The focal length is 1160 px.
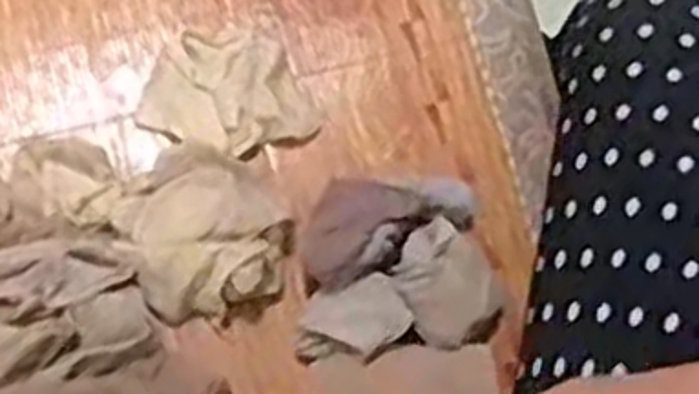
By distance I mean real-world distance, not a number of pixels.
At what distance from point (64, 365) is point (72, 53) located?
0.187 m

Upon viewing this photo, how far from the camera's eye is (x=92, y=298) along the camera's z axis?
560 millimetres

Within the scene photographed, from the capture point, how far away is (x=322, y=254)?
1.897 feet

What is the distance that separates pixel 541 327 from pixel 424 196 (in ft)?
0.314

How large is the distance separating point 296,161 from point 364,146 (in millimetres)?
39

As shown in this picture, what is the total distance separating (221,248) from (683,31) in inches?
10.55

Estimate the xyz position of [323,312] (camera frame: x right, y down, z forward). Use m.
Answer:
(-0.013, 0.058, 0.587)

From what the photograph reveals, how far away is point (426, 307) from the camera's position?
59.5 centimetres

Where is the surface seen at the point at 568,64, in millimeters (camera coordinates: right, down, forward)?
(121, -74, 650)

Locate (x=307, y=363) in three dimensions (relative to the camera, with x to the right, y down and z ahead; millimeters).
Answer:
(-22, 87, 605)

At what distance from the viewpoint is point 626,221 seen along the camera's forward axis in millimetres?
579

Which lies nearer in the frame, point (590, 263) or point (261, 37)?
point (590, 263)

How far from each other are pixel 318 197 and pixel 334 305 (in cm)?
6.9

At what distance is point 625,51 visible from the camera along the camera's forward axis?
24.44 inches

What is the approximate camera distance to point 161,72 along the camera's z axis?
0.628 metres

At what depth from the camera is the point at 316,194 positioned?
2.067ft

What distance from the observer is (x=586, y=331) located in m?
0.566

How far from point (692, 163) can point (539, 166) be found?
0.328ft

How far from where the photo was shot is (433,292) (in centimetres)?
59.4
